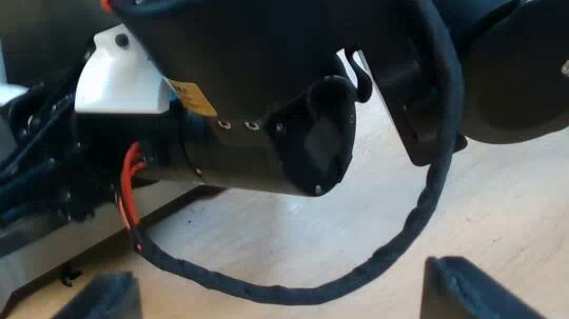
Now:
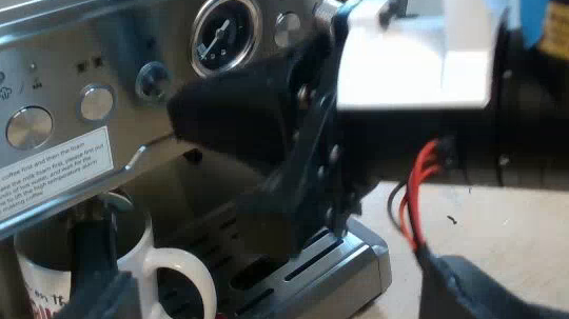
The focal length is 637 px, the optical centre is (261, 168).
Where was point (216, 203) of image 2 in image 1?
hidden
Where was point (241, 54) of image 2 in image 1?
out of view
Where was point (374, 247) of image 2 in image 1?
hidden
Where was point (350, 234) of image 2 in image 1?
hidden
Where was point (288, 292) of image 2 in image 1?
hidden
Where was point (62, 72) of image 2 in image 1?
out of view
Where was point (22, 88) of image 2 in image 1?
out of view
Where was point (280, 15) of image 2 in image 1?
out of view
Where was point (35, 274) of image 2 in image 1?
out of view
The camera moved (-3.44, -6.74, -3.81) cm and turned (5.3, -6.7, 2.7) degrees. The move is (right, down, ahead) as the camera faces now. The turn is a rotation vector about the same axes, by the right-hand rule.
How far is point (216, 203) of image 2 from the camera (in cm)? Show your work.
In image 1: hidden, so can't triangulate
Depth: about 54.1 cm
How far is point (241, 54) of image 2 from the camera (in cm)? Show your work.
In image 1: out of view, so can't triangulate
Depth: about 32.4 cm
